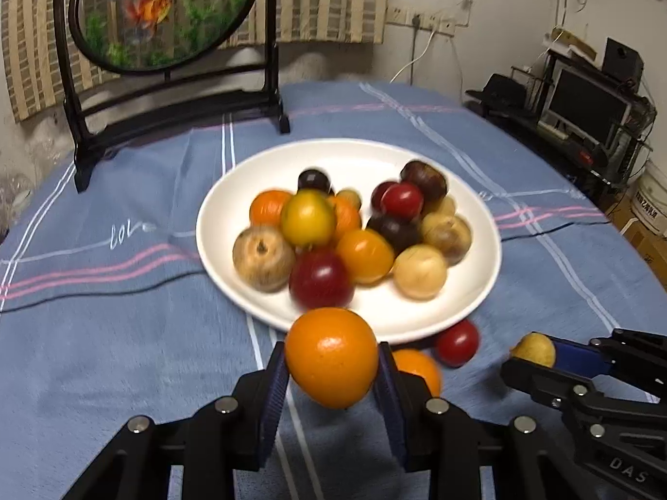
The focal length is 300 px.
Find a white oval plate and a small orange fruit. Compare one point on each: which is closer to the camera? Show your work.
White oval plate: at (358, 165), depth: about 31.9 cm
Small orange fruit: at (331, 354), depth: about 9.7 cm
Comparison: 9.7 < 31.9
Answer: small orange fruit
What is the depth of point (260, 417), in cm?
7.5
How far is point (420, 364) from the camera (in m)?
0.15
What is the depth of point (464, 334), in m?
0.17
